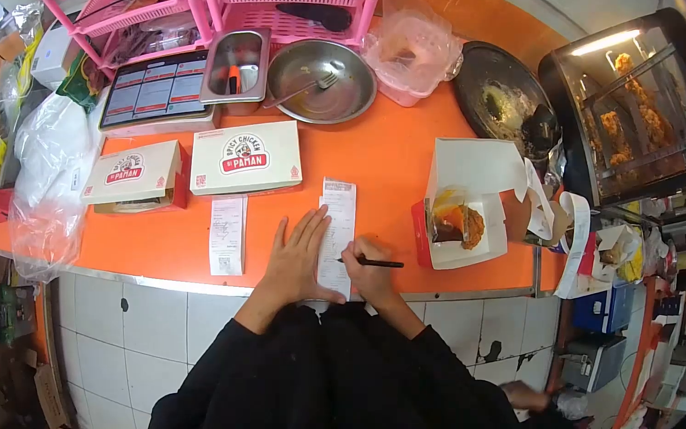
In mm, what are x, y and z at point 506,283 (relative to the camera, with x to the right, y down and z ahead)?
(361, 143, 527)

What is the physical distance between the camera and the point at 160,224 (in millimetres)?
424

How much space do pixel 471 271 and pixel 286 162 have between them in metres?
0.410

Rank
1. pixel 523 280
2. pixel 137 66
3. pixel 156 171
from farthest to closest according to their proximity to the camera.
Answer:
pixel 523 280
pixel 137 66
pixel 156 171

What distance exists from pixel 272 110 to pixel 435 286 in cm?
45.4

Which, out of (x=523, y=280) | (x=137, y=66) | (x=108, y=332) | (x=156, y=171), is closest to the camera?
(x=156, y=171)

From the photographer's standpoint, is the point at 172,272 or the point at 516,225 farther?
the point at 516,225

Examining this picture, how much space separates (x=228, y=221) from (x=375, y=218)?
25.6 cm

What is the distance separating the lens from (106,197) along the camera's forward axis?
1.055 ft

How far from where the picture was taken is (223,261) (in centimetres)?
42.6

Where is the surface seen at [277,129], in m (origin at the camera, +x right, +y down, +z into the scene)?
(-0.102, -0.137, 0.428)

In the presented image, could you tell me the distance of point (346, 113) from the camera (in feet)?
1.670

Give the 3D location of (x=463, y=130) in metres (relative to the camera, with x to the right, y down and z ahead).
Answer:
(0.273, -0.188, 0.574)

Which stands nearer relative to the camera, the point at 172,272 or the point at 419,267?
the point at 172,272

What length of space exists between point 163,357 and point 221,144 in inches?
50.89

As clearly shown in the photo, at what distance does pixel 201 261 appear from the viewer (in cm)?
43.2

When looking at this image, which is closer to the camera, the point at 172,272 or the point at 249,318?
the point at 249,318

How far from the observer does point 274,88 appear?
0.495 metres

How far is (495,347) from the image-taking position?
1.404 metres

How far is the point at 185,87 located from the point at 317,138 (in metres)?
0.276

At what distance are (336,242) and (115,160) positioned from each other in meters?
0.419

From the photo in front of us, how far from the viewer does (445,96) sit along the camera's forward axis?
22.37 inches

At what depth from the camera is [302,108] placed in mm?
528
